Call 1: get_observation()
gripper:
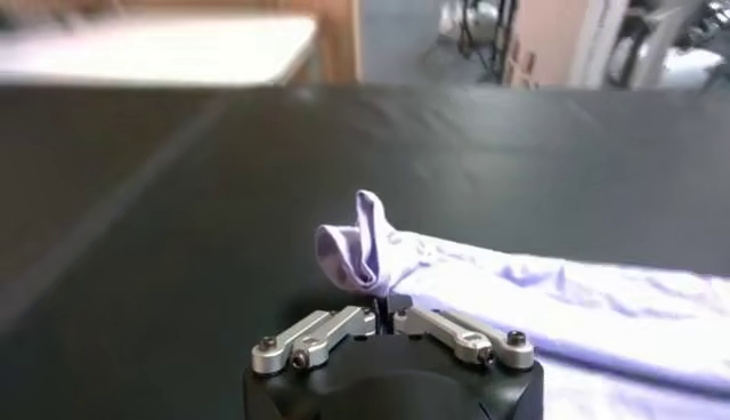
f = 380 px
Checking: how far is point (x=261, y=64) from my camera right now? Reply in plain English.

That's 74.9 cm.

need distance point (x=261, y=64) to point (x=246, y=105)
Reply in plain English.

Close to 22.9 cm.

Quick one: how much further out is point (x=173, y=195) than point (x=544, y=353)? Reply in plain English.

It's 14.0 cm deeper.

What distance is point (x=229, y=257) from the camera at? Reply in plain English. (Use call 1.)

Somewhere near 32.3 cm.

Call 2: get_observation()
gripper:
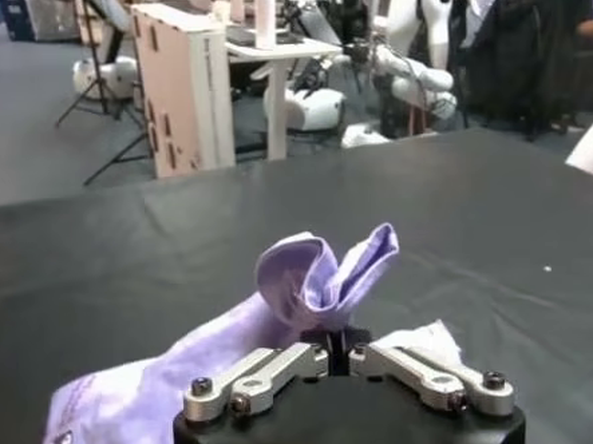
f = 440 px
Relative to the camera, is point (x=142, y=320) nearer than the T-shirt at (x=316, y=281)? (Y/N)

N

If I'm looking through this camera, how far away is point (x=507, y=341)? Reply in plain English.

I'd say 38.5 cm.

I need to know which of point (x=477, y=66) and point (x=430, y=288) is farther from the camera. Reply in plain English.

I'd go with point (x=477, y=66).

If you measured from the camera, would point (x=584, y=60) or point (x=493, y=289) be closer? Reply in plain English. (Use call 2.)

The nearer one is point (x=493, y=289).

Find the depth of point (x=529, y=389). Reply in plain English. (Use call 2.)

The depth is 33.9 cm.

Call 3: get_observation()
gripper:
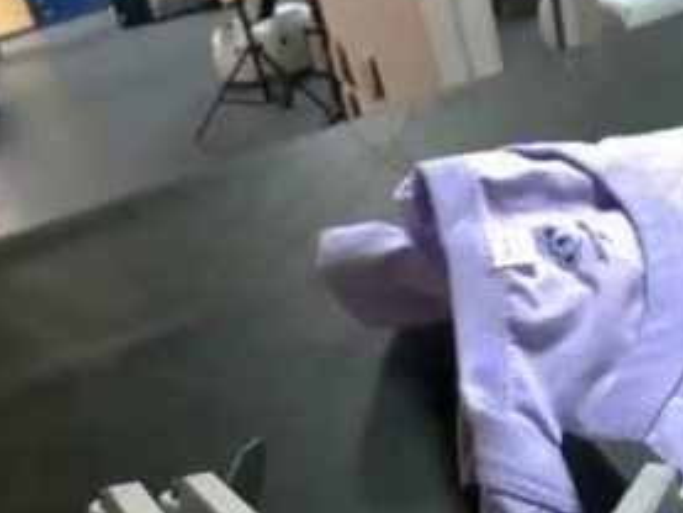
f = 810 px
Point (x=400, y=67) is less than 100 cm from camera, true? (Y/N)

N

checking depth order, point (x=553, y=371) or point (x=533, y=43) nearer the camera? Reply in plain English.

Point (x=553, y=371) sits closer.

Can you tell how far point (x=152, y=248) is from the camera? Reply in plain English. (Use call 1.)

33.5 cm or so.

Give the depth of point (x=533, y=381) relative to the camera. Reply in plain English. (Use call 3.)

Approximately 22.9 cm.

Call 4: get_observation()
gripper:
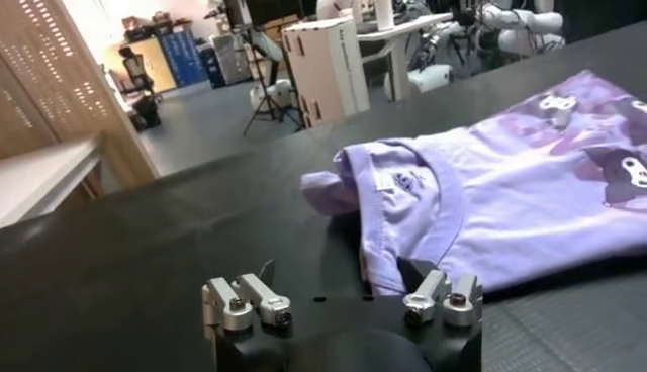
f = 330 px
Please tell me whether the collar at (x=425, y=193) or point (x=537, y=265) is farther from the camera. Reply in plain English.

The collar at (x=425, y=193), by depth.

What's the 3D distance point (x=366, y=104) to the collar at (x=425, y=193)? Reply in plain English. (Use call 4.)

I get 108.6 cm.

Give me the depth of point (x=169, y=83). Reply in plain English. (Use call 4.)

627.1 cm, roughly.

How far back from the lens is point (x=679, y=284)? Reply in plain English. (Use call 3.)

23.0 cm, roughly.

